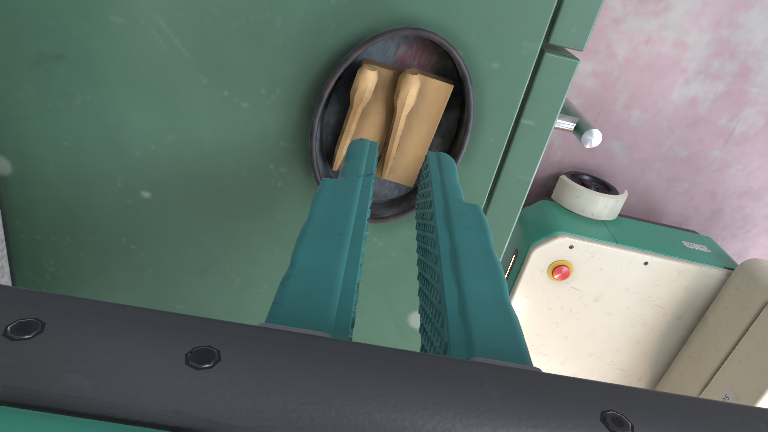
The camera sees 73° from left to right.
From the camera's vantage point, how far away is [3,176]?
10.61 inches

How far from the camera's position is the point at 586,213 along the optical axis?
1.012 meters

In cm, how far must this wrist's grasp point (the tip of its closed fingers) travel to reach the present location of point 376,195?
5.5

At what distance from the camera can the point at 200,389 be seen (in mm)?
66

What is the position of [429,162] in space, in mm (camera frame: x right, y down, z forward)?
(17, -20, 190)

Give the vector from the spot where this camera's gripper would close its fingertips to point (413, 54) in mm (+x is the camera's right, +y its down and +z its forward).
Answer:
(8, -54, 21)

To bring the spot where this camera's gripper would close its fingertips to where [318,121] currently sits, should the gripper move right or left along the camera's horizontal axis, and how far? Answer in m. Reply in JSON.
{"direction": "left", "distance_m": 0.034}

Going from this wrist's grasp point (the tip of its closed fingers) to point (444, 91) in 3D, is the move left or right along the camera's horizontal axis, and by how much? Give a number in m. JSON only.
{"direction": "right", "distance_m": 0.021}

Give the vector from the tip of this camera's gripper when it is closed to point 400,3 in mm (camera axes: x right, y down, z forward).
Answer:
(2, -74, 14)

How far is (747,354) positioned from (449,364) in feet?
3.361

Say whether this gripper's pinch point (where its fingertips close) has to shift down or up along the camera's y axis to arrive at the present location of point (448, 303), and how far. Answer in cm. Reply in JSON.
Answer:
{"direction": "down", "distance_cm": 3.6}

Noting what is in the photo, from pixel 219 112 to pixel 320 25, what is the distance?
2.54 inches

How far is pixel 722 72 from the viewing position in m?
1.000

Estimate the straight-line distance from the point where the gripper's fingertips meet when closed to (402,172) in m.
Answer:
0.044

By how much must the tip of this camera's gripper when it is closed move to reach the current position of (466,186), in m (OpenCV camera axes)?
(0.036, 0.002, 0.053)

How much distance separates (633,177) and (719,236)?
26.2 centimetres

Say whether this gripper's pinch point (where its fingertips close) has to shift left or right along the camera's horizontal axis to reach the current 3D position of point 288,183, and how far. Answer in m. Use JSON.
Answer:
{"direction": "left", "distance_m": 0.054}

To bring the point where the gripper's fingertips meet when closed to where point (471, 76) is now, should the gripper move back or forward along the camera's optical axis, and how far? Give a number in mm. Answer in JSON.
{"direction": "forward", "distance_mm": 27}

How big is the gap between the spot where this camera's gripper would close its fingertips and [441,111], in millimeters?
43

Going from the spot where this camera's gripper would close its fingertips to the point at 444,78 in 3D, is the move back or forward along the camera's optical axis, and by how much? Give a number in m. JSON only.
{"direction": "forward", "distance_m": 0.022}
